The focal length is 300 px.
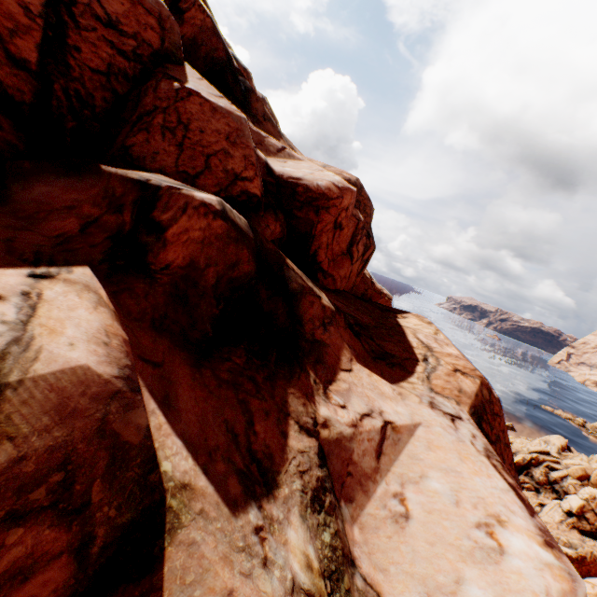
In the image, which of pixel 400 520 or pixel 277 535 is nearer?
pixel 277 535

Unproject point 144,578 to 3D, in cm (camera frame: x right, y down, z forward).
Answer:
(-193, 350, 373)

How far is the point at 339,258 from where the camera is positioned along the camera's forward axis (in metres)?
17.7

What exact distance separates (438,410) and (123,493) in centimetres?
1003

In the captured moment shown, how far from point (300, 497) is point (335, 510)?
3.08 feet

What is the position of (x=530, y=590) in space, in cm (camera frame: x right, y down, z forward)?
(489, 617, 629)

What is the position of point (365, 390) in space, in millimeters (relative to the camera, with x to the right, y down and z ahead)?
(2215, 3052, 9914)

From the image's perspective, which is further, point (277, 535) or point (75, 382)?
point (277, 535)

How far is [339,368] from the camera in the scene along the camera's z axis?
10.3 metres

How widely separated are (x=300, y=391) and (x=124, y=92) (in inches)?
486

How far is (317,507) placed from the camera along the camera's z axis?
6.13 metres

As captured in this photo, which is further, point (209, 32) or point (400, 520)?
point (209, 32)

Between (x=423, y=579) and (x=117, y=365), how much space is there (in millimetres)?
7561

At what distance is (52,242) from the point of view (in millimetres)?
5980

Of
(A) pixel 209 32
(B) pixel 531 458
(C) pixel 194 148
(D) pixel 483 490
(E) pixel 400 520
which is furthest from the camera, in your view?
(B) pixel 531 458

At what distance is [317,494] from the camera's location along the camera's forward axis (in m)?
6.34

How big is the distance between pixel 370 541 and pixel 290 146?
21.9 meters

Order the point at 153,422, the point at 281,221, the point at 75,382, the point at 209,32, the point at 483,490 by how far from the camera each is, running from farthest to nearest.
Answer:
1. the point at 209,32
2. the point at 281,221
3. the point at 483,490
4. the point at 153,422
5. the point at 75,382

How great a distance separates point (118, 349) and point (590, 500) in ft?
122

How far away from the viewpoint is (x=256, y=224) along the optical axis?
11.8m

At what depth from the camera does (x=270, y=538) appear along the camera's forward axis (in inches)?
198

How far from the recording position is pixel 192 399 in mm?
6109

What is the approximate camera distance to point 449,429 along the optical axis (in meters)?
9.88
